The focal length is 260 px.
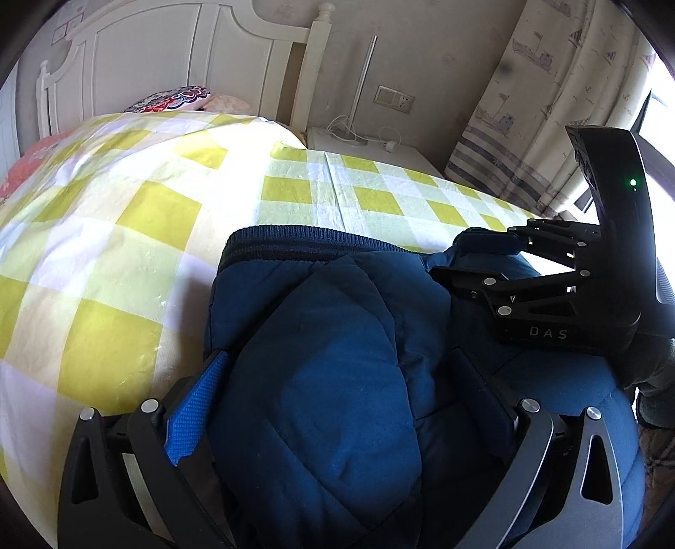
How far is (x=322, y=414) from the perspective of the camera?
0.239 feet

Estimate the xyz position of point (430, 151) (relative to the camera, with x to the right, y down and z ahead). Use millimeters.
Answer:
(452, -625, 1108)

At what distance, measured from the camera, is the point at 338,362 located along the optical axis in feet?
0.282

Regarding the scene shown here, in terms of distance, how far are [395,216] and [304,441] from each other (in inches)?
11.49

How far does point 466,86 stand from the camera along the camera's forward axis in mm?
835

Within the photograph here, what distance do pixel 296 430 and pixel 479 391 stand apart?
66mm

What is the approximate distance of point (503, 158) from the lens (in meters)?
0.761

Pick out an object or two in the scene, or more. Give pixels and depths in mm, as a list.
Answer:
- navy quilted jacket [338, 380]: 82 mm

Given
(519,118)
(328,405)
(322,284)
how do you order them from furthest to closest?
(519,118) → (322,284) → (328,405)

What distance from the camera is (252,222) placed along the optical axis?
0.242m

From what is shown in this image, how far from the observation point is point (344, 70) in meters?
0.787

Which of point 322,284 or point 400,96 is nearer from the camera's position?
point 322,284

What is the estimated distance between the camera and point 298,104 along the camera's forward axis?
33.31 inches

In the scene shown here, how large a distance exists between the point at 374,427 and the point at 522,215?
57.0 cm

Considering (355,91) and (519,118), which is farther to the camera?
(355,91)

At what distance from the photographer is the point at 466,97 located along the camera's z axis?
879mm

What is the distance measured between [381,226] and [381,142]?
88.0 cm

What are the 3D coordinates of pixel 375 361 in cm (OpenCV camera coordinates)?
(1.4, 3.0, 9.2)
